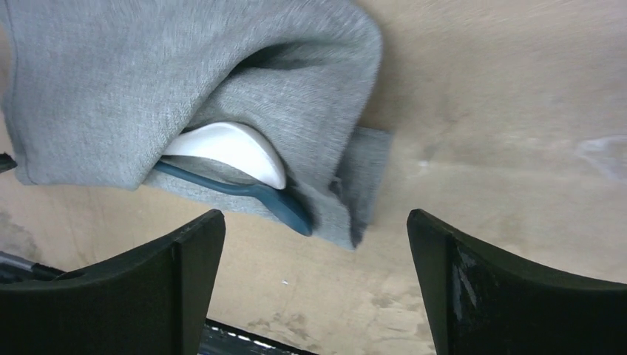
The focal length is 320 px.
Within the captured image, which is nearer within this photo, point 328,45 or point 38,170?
point 328,45

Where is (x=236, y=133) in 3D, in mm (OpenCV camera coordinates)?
(-46, -27, 178)

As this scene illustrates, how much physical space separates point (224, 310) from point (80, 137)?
0.205m

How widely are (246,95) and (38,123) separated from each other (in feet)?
0.540

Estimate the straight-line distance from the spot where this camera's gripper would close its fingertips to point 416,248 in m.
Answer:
0.047

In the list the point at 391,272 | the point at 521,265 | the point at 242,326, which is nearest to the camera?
the point at 521,265

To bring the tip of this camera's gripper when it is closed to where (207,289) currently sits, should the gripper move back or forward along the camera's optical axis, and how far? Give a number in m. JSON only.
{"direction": "back", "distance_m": 0.024}

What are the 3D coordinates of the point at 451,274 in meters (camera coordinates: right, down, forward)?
(0.043, 0.030, 0.104)

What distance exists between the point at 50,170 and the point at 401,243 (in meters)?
0.256

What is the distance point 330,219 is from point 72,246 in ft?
1.086

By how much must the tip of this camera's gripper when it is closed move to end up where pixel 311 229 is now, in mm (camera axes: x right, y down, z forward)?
(-3, 13, 47)

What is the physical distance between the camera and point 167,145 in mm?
189

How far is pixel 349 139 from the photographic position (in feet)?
0.581

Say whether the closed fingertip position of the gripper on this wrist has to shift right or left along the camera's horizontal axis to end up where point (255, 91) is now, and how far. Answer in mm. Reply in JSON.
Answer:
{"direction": "left", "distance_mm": 31}

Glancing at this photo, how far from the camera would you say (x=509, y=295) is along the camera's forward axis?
72 millimetres

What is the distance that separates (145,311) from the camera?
0.082 m

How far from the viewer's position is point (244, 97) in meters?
0.168

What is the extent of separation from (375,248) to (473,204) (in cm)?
7.0

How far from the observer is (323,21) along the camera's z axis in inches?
5.54

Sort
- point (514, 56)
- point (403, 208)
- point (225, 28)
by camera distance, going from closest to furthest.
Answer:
point (514, 56), point (225, 28), point (403, 208)

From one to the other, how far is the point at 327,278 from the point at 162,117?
16.1 cm

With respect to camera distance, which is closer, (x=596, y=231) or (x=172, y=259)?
(x=172, y=259)

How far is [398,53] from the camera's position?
0.150 m

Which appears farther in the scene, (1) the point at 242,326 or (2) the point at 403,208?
(1) the point at 242,326

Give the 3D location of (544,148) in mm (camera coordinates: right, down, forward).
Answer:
(107, -16, 151)

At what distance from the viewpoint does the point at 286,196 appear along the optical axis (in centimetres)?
19.0

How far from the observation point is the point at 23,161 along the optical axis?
23.7cm
